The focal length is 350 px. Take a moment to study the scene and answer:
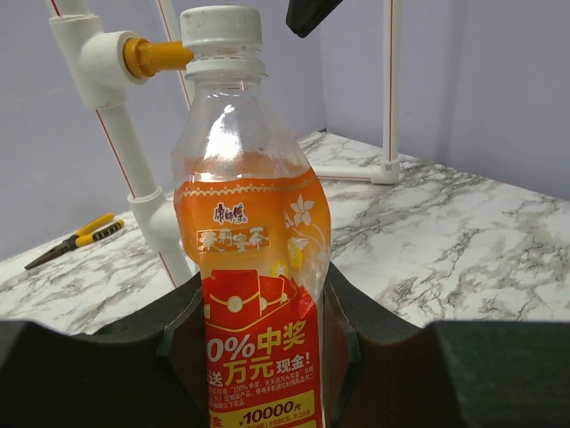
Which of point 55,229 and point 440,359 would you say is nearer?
point 440,359

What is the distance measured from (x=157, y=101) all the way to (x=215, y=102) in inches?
24.48

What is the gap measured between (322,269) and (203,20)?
9.2cm

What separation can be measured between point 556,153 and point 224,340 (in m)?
0.665

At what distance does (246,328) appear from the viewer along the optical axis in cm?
10.0

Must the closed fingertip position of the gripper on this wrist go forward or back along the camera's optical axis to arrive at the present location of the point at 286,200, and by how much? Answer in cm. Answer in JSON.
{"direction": "back", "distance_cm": 3.2}

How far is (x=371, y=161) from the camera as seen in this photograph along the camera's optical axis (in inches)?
28.99

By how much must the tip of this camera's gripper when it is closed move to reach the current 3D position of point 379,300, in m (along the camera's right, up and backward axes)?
(0.116, -0.079, -0.268)

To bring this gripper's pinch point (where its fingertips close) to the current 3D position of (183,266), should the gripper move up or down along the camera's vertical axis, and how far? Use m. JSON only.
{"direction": "down", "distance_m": 0.034}

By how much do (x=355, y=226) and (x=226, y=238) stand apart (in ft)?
1.512

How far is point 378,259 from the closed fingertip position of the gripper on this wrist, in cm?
35.5

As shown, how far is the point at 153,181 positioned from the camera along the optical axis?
0.333 meters

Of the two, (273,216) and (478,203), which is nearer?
(273,216)

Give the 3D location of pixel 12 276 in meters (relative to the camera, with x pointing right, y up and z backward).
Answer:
(-0.445, -0.094, -0.556)

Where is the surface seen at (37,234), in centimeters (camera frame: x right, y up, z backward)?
(-45.3, -3.0, -62.5)

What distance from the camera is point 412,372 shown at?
4.2 centimetres

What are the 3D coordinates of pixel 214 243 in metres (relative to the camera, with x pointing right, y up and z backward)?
(-0.022, -0.007, -0.102)

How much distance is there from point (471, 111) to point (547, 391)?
0.719 metres

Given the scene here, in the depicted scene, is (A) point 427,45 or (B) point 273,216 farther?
(A) point 427,45

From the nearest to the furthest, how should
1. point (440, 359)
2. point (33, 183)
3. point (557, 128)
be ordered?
point (440, 359), point (557, 128), point (33, 183)

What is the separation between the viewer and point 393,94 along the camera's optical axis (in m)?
0.551

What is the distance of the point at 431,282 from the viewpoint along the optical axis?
430mm

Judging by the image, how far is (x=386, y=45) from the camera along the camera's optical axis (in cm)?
52.1

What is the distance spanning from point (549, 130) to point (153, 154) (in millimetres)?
708

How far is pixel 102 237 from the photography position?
24.23 inches

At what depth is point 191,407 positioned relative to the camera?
0.085 meters

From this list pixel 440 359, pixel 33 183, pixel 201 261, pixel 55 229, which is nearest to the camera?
pixel 440 359
